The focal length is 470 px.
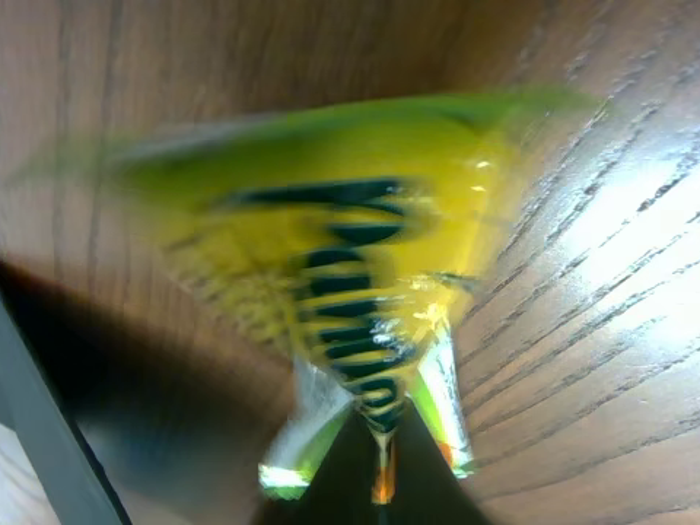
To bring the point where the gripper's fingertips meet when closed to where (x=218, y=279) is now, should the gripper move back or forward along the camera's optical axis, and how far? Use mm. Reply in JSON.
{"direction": "forward", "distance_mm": 34}

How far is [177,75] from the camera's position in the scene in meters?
0.092

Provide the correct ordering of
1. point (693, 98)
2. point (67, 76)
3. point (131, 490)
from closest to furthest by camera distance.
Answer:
point (693, 98) → point (67, 76) → point (131, 490)

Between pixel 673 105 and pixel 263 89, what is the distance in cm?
6.6

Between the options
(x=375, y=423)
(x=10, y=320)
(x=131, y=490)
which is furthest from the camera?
(x=131, y=490)

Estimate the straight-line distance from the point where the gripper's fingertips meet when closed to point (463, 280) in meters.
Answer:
0.036

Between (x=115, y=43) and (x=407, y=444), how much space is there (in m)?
0.091

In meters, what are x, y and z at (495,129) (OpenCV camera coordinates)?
(0.023, -0.022, 0.075)

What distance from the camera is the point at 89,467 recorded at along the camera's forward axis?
0.144 m

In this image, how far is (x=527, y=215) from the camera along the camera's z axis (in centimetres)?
8.3

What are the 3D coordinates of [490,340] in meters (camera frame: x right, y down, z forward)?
(0.032, 0.018, 0.107)

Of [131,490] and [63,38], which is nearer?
[63,38]

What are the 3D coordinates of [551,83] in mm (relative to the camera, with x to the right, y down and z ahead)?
(30, -26, 68)

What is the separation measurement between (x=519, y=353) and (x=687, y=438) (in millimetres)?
44

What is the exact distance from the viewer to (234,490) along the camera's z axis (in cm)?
24.2

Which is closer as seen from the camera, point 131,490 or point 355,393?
point 355,393

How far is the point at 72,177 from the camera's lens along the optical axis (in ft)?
0.406

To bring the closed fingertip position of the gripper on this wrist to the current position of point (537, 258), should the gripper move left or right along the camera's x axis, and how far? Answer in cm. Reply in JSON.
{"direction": "right", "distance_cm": 3.0}

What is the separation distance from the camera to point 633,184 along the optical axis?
0.072 metres

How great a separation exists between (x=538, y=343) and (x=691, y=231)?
0.129 feet

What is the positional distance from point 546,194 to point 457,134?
19mm

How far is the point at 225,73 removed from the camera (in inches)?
3.44

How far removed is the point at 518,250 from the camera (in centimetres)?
8.9

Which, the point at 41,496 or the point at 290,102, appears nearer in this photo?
the point at 290,102

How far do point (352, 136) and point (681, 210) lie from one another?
0.055m

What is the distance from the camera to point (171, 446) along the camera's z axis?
0.758 feet

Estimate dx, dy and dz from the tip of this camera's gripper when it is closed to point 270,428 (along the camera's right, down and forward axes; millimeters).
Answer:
(-35, 27, 84)
